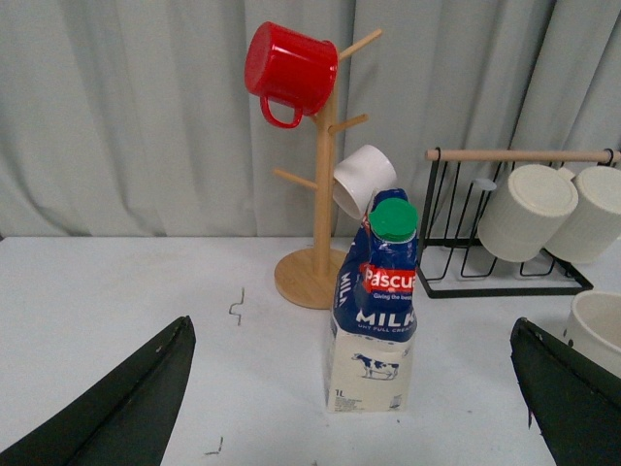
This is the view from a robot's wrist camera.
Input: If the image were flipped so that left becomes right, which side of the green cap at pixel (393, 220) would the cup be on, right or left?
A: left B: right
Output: B
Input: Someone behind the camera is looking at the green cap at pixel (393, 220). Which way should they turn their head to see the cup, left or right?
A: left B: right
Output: A
